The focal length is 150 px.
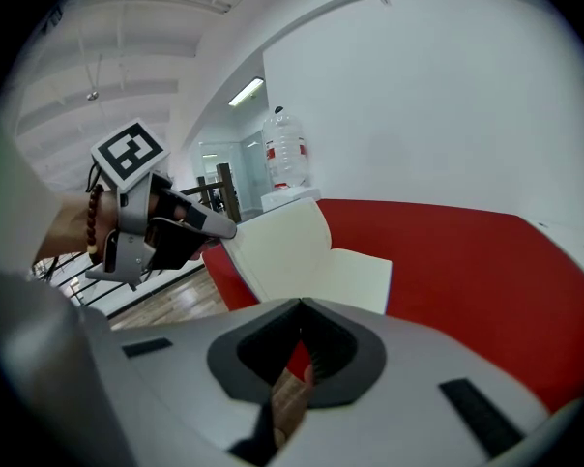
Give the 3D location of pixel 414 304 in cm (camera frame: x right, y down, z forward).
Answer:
(19.1, 11.4, 17.7)

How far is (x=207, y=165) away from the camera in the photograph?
14.486ft

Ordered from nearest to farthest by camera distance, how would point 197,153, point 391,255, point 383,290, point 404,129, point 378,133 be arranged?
point 383,290 < point 391,255 < point 404,129 < point 378,133 < point 197,153

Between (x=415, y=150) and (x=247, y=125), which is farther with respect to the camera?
(x=247, y=125)

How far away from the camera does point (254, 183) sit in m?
4.98

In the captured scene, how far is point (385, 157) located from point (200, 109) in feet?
9.46

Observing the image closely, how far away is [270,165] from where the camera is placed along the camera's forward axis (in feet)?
2.88

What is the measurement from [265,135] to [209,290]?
176.9 cm

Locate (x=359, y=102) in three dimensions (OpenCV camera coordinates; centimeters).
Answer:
(35.8, -70.6, 57.3)

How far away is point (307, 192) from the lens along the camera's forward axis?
89.2cm

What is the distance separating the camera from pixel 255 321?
71 mm

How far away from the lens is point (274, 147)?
2.590 feet

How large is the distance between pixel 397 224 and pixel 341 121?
0.67 metres

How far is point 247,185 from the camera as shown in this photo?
532.9 centimetres

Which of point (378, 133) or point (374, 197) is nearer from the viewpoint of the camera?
point (378, 133)

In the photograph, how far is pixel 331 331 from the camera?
0.07 meters

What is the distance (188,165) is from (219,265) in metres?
5.08

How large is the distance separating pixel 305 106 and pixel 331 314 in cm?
112.9

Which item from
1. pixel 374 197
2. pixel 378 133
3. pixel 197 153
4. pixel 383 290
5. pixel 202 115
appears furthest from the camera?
pixel 197 153

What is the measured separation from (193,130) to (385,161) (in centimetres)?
360.3

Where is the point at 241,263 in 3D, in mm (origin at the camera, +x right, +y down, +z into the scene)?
(-73, 44, 204)

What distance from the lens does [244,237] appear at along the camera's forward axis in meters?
0.22

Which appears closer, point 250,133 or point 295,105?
point 295,105
